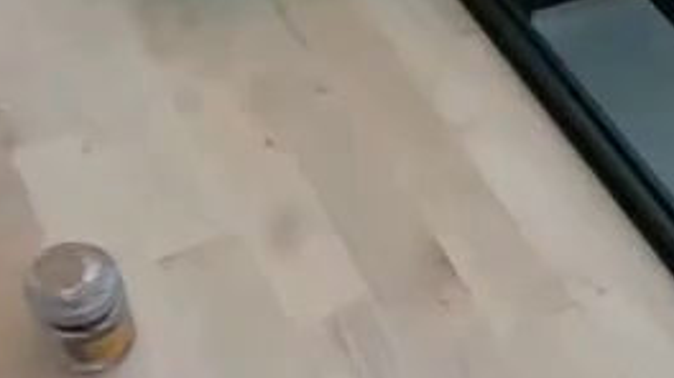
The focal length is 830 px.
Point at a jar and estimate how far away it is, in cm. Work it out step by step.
Pixel: (70, 284)
Edge pixels: (39, 320), (124, 292)
Span in pixels = √((124 - 39)² + (320 - 292)²) = 89 px
Real span ≈ 3.6 cm
Depth = focal length × real span / span in pixels = 830 × 3.6 / 89 = 33.6 cm
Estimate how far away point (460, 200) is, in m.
0.472
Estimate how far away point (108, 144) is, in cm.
45.9
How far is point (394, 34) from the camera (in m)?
0.535
